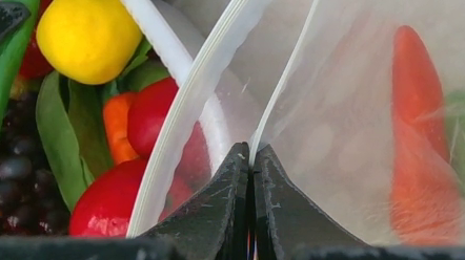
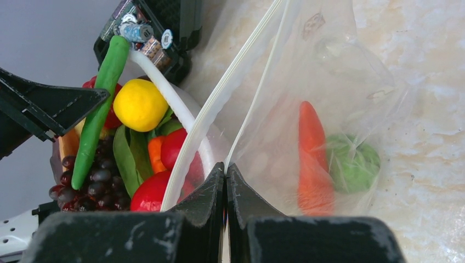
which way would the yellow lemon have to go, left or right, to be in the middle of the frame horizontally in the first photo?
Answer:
Right.
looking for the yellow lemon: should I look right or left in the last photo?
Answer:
Left.
